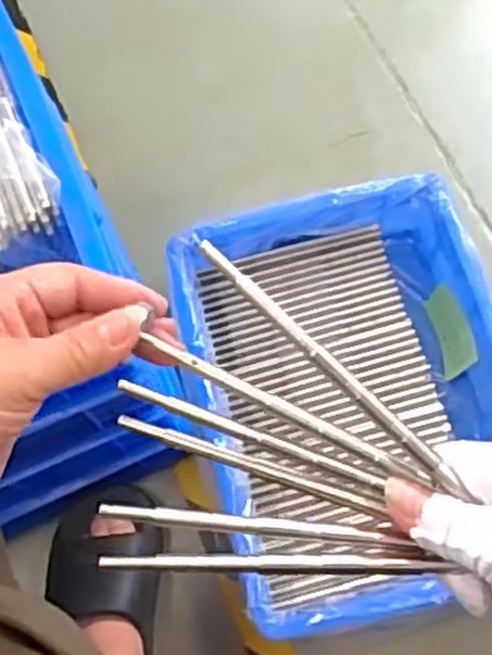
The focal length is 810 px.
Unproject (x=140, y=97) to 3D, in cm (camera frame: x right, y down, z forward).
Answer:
(-13.6, -29.8, 103.1)

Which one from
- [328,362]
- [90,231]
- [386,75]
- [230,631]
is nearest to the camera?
[328,362]

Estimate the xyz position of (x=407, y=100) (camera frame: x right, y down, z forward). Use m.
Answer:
(0.205, -0.287, 1.002)

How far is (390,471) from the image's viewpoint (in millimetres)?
364

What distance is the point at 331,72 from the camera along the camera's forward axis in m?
1.00

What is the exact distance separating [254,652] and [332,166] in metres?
0.53

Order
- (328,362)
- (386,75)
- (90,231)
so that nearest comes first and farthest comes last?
(328,362) → (90,231) → (386,75)

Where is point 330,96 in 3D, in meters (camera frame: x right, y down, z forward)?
(0.105, -0.288, 0.986)

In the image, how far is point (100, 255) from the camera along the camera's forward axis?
512mm

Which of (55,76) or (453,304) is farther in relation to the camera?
(55,76)

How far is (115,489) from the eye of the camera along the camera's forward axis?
0.82 metres

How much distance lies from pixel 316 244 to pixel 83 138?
33.8cm

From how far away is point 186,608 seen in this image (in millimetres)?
826

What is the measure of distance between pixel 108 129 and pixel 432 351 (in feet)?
1.60

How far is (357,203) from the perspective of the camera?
853 mm

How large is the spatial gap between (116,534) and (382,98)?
23.93 inches

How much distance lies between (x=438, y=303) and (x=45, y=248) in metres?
0.47

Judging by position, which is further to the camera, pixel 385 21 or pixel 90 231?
pixel 385 21

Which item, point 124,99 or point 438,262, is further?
point 124,99

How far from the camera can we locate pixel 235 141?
3.222 ft

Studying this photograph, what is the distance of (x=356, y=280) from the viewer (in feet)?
2.92

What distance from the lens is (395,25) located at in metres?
1.05

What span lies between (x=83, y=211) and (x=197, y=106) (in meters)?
0.54
